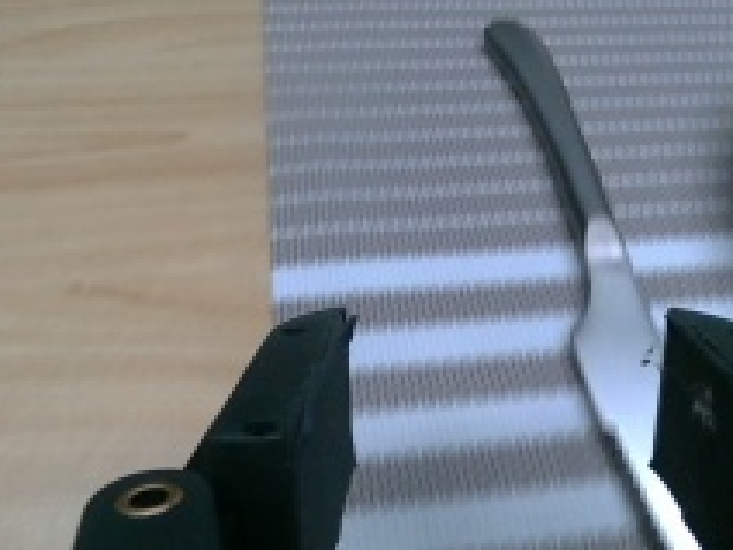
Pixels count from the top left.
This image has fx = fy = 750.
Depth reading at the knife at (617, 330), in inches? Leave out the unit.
6.9
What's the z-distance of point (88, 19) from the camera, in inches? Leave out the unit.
10.7
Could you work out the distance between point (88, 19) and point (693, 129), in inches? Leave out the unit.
8.1
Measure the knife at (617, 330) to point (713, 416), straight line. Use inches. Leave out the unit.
3.8
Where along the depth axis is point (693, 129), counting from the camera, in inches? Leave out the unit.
9.2
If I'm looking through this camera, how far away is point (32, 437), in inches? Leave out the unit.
6.2
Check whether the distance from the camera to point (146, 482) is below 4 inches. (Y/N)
Y.
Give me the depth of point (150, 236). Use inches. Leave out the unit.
7.8
